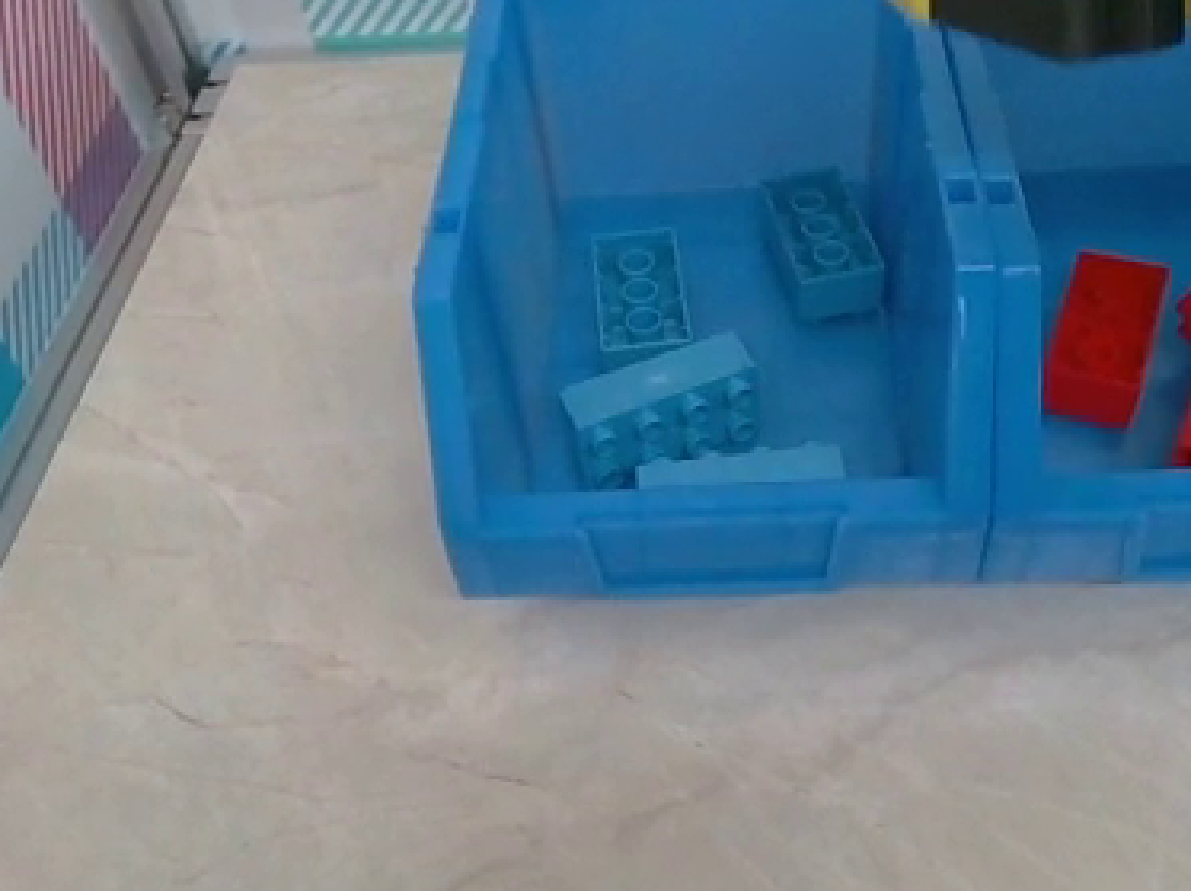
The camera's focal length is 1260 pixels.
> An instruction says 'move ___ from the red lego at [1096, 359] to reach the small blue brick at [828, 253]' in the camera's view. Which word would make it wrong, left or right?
right
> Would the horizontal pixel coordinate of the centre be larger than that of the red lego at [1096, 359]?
no
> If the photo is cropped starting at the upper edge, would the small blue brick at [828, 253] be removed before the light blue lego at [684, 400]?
yes
